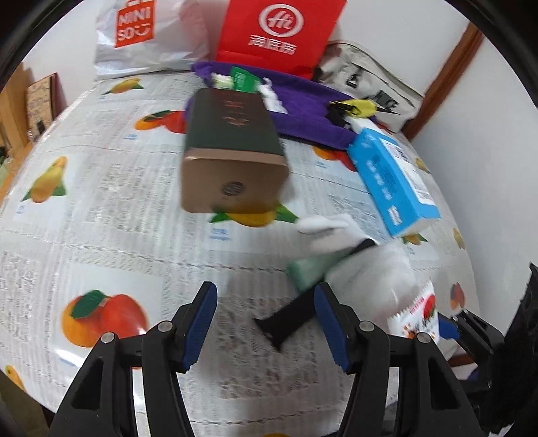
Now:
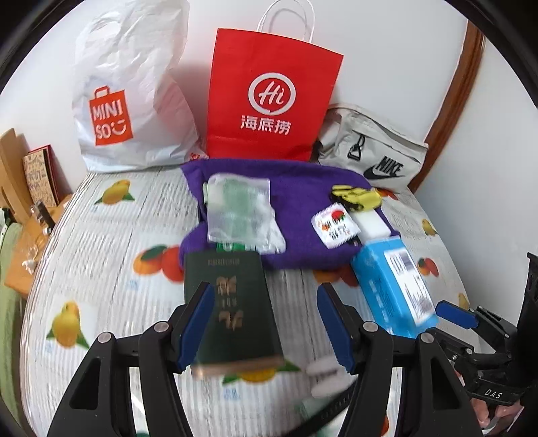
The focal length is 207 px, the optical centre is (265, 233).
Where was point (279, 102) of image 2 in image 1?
[287, 27]
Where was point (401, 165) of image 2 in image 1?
[396, 103]
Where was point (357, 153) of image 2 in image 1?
[354, 82]
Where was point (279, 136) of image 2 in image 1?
[284, 56]
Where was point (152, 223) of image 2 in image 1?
[160, 100]
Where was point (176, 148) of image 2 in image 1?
[188, 53]
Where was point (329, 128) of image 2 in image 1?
[330, 60]
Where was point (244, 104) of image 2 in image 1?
[255, 25]
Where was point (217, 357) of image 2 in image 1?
[216, 144]
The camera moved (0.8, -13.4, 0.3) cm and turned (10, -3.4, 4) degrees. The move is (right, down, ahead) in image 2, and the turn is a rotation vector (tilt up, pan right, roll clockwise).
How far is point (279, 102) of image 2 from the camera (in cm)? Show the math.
Match in image 1: (287, 27)
Lens distortion: too large to triangulate
Depth: about 32.3 cm
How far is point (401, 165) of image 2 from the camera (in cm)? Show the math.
Match in image 1: (396, 103)
Lens distortion: too large to triangulate
Depth: about 43.2 cm
